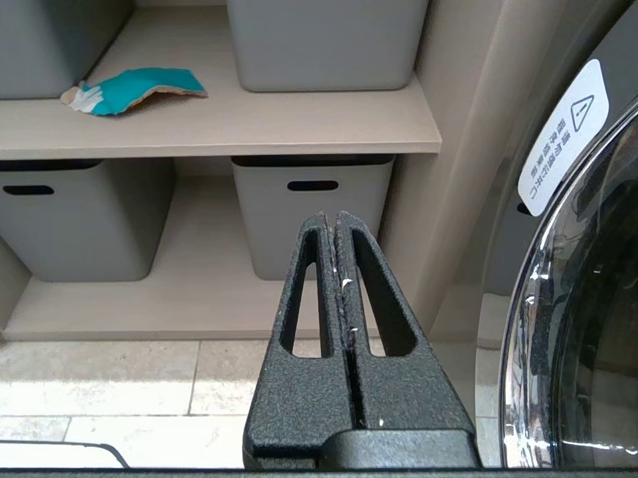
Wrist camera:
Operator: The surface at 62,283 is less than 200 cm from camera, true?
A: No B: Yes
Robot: B
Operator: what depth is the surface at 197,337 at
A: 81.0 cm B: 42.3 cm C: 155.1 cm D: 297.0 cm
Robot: A
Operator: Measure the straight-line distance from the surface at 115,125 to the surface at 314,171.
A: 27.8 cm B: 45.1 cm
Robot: A
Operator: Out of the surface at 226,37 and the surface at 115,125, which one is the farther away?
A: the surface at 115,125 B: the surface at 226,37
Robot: B
